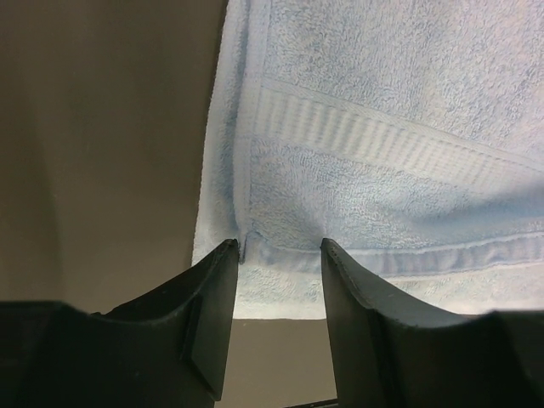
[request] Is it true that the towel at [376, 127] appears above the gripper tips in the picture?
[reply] yes
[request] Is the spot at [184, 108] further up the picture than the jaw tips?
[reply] yes
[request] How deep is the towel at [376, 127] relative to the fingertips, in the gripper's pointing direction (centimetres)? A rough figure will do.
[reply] around 4 centimetres
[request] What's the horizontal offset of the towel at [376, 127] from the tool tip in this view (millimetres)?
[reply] 44 millimetres right
